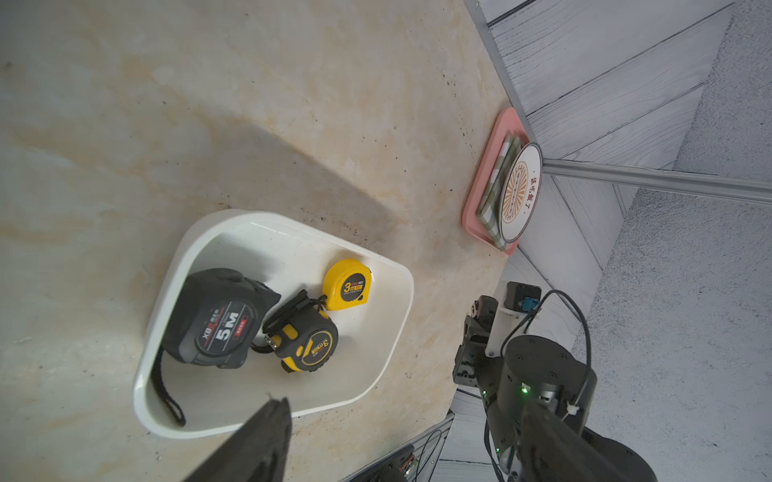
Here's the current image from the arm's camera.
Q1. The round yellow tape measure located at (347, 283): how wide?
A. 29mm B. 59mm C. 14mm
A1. B

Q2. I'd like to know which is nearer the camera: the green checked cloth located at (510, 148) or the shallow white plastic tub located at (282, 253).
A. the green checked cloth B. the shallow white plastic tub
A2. B

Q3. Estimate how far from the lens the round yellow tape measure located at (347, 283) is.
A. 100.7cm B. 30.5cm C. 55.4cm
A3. B

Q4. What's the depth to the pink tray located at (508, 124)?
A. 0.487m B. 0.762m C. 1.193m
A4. A

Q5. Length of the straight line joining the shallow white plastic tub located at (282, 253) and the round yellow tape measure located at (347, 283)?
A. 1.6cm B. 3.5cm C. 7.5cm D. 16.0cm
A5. C

